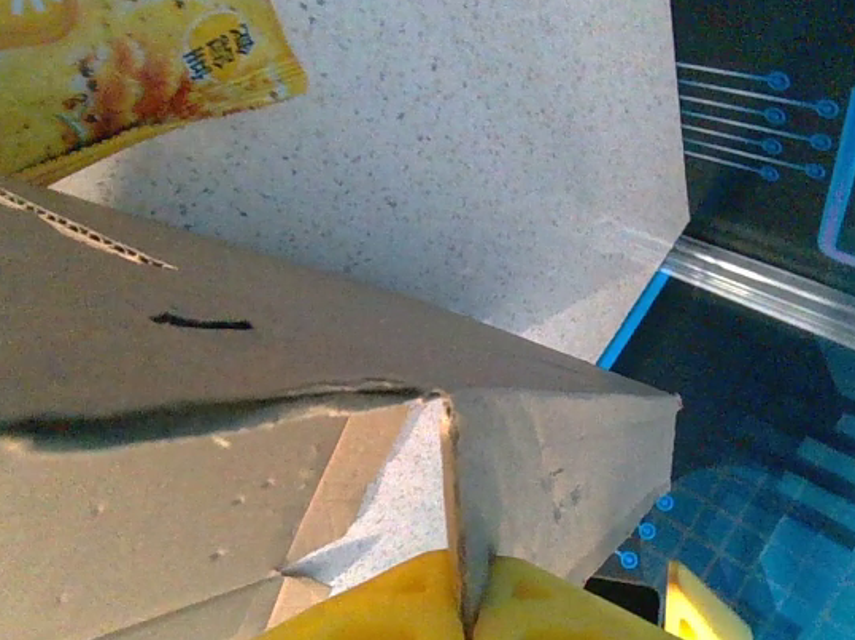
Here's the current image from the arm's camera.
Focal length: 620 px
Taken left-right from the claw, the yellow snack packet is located 5 inches to the left.
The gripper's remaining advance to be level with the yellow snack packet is 5 inches.
